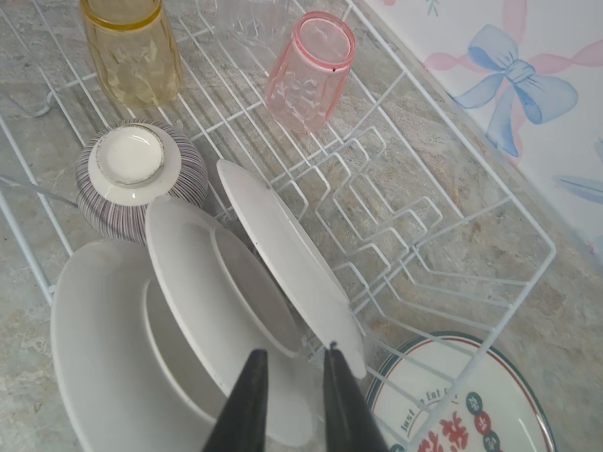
Any idea how wide the pink tumbler is in cm?
6.9 centimeters
How much length does the pink tumbler have in cm?
12.2 centimeters
